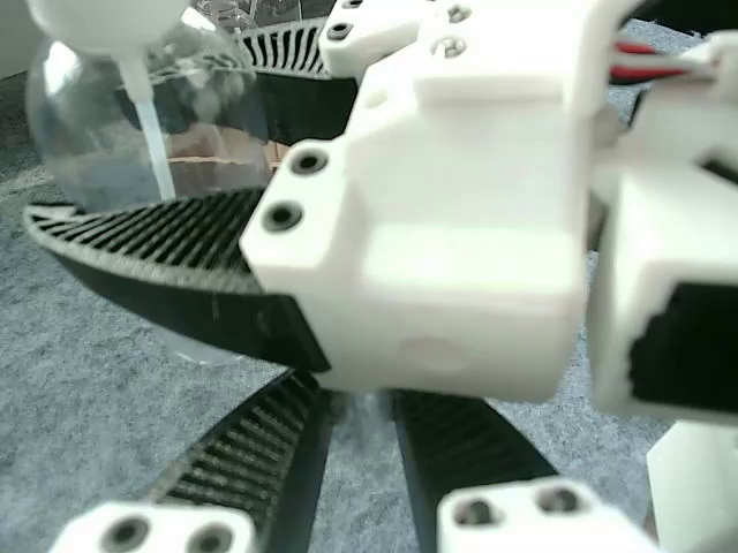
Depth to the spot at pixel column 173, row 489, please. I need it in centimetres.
Around 8.5 cm.

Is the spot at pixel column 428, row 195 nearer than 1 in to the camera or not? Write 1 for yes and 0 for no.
0

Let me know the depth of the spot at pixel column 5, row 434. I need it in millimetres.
Close to 204 mm.

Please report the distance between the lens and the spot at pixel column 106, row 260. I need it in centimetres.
Looks like 8.0 cm.

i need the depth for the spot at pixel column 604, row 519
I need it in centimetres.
Roughly 7.3 cm from the viewpoint.

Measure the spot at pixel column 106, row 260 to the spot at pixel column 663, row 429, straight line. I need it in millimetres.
About 226 mm apart.

